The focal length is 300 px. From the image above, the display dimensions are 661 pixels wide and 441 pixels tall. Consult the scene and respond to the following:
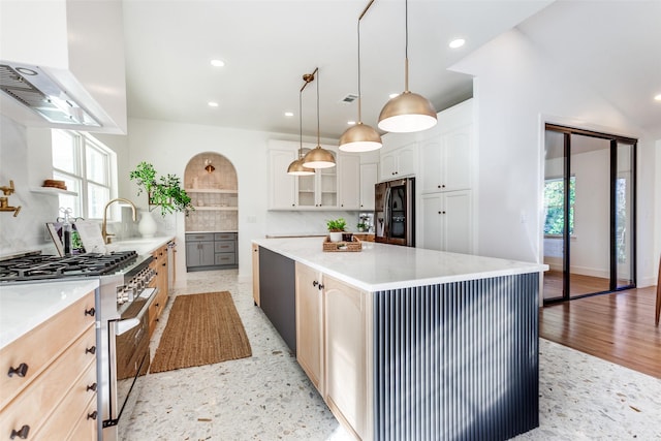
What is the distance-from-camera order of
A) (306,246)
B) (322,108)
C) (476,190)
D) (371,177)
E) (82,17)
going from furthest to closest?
1. (371,177)
2. (322,108)
3. (476,190)
4. (306,246)
5. (82,17)

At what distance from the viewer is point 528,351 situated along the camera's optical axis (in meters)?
1.58

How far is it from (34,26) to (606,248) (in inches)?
251

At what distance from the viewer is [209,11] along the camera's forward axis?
7.47ft

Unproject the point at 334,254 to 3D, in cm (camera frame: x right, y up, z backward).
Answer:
(3, -25, -216)

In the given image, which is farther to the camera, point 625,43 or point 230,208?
point 230,208

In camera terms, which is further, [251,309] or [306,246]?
[251,309]

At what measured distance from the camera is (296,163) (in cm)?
331

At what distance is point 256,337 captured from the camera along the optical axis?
2.84 m

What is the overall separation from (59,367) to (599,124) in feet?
19.1

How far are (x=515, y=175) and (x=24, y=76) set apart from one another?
4.10 metres

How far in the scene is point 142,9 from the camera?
87.6 inches

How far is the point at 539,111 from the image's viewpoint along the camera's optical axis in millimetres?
3656

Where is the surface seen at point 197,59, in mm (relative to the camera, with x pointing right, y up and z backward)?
(-1339, 1625, -3000)

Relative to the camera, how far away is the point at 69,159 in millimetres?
3020

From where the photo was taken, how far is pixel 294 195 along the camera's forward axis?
214 inches

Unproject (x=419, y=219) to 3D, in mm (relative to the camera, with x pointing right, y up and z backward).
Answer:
(1262, 15, -4203)

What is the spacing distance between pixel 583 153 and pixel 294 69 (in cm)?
417

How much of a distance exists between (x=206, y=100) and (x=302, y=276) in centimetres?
329

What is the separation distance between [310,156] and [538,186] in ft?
9.14

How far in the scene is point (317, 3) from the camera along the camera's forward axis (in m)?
2.21

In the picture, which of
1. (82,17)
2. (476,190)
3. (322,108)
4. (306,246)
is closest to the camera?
(82,17)

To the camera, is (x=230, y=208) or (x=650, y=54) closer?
(x=650, y=54)
